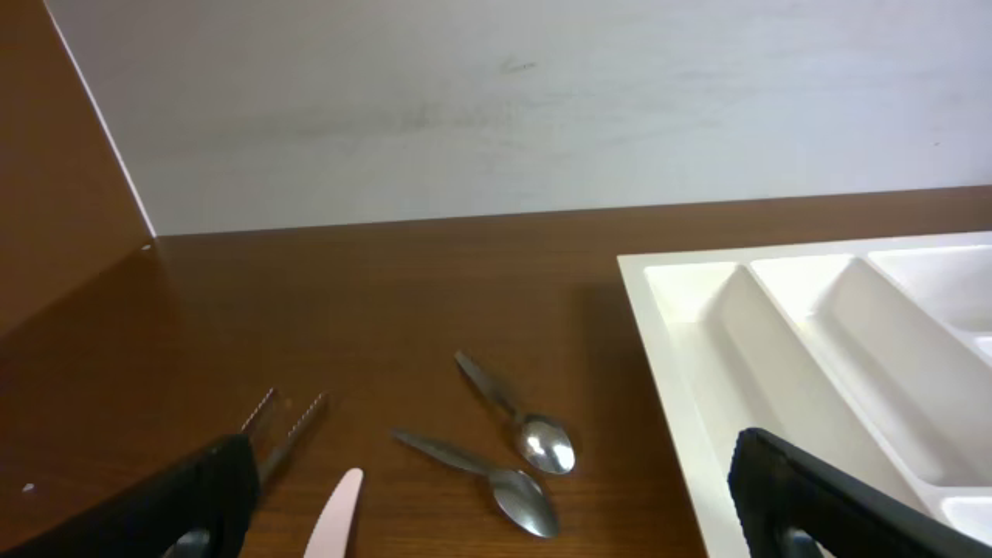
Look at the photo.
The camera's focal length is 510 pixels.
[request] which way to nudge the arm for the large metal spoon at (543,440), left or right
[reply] right
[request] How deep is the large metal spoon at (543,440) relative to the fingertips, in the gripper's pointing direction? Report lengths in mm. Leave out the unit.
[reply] 154
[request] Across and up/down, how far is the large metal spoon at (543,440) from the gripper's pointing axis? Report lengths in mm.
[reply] 27 right / 143 down
